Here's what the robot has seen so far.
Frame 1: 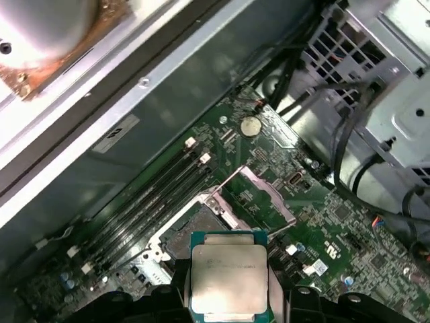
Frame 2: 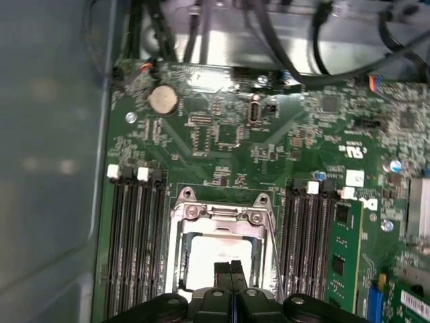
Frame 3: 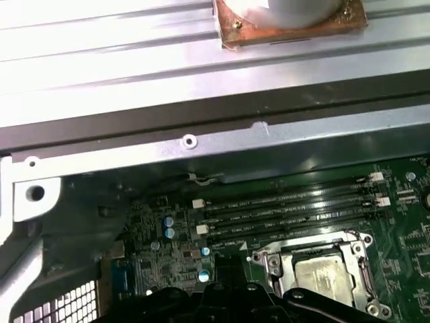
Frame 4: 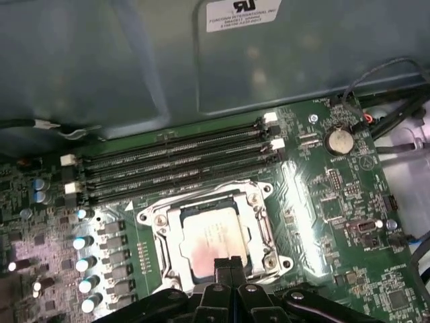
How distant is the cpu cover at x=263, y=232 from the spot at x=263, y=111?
approx 9.3 centimeters
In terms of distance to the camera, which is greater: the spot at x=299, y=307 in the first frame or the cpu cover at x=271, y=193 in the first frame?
The cpu cover at x=271, y=193 in the first frame lies farther out.
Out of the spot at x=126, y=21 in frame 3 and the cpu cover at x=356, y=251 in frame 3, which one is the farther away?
The spot at x=126, y=21 in frame 3 sits farther back.
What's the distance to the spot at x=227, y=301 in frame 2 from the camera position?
Its depth is about 10.0 centimeters.
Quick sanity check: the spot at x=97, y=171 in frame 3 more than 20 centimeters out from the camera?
No
